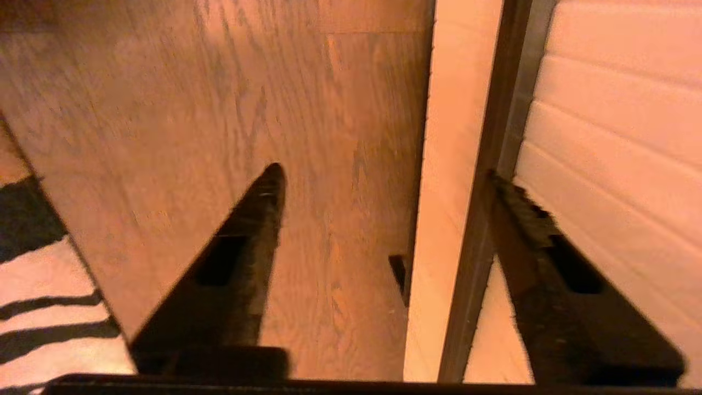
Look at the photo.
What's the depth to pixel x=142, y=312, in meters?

It's roughly 0.577 m from the lens.

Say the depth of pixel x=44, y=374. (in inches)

Depth: 22.2 in.

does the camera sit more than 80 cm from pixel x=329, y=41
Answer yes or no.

No

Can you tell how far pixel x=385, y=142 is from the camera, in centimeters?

About 49.6 cm.

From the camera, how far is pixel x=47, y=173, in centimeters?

44.8 cm, roughly.

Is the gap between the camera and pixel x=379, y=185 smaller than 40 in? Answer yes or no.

Yes

